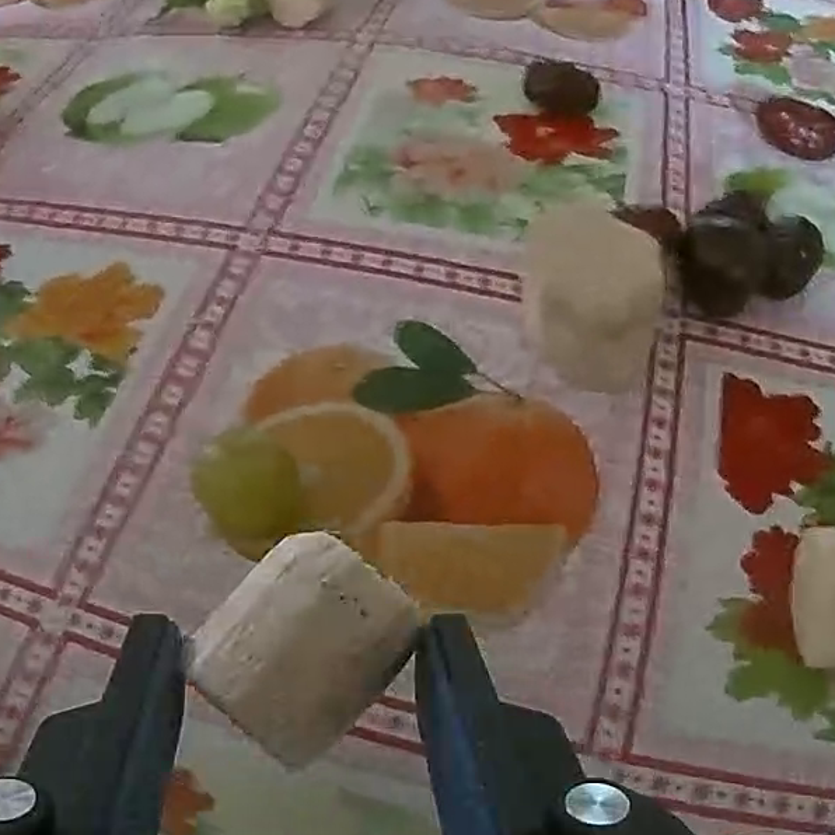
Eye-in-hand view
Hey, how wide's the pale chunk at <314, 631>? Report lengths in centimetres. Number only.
2.8
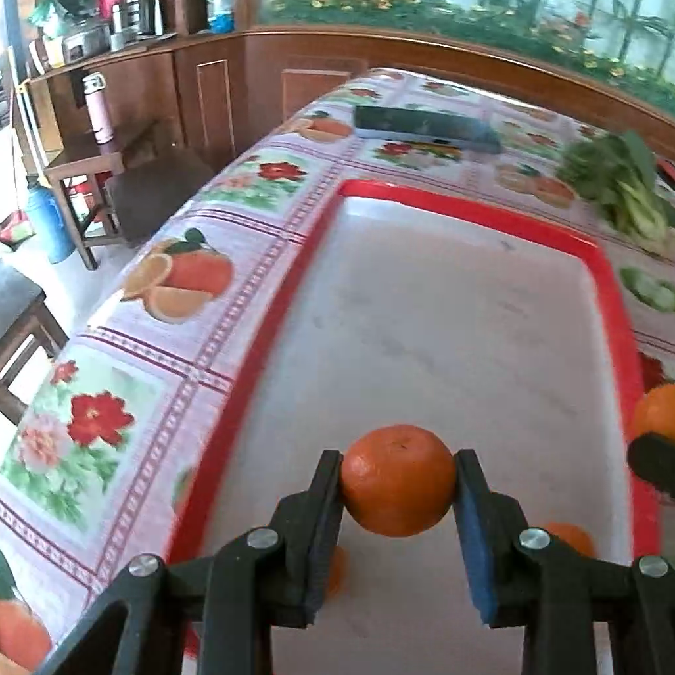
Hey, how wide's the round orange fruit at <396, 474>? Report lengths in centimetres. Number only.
3.2
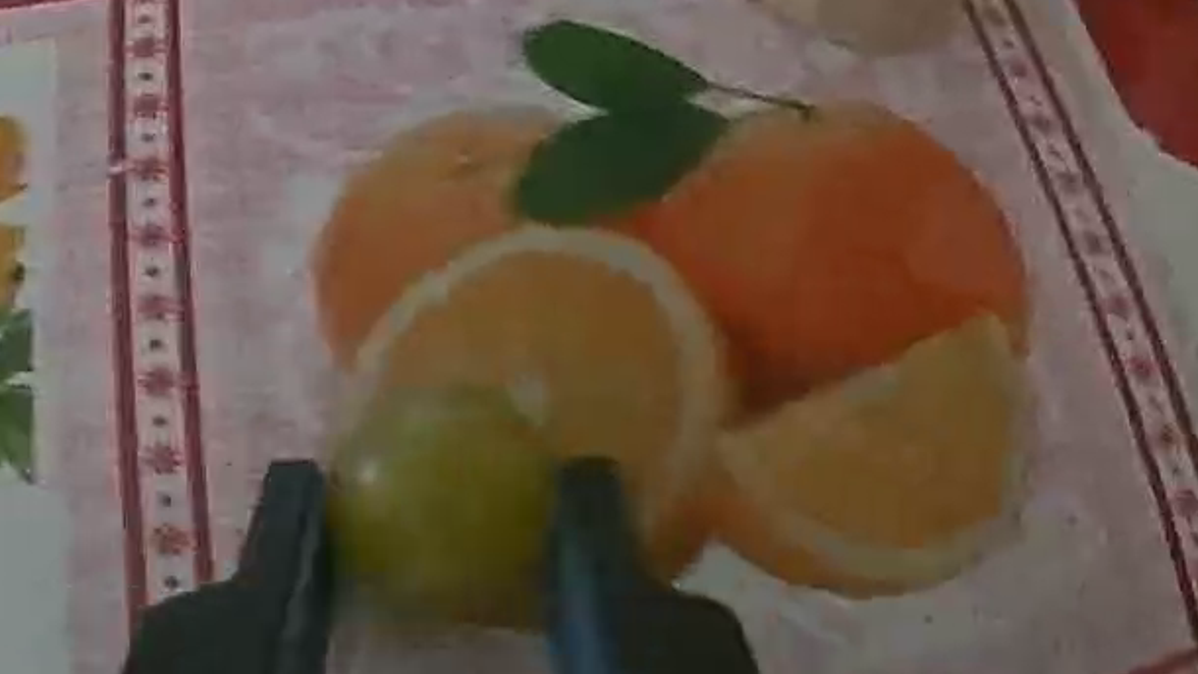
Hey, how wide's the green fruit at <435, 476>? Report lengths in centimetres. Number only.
2.1
